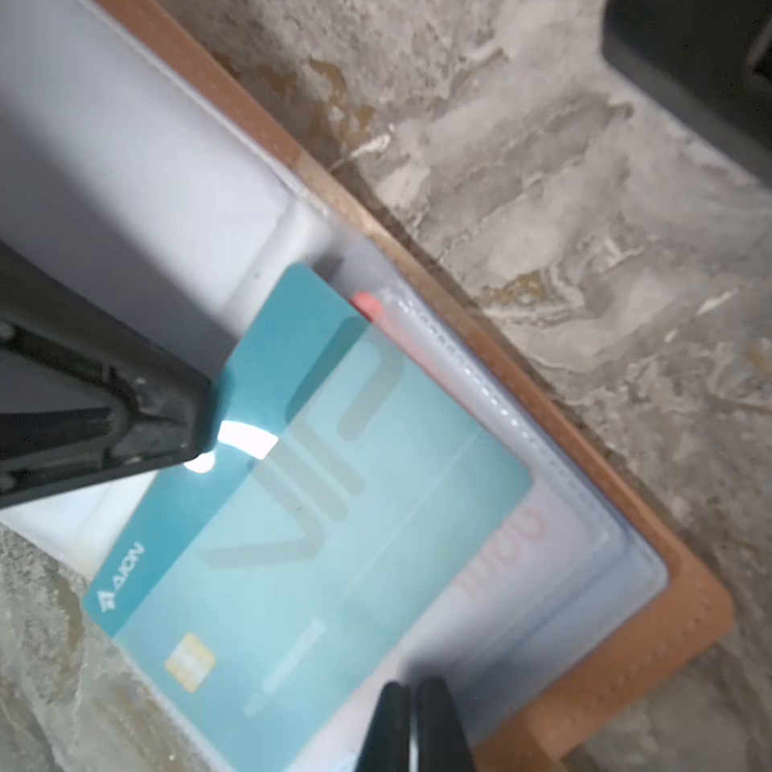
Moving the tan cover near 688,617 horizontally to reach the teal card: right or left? Left.
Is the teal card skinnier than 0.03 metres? No.
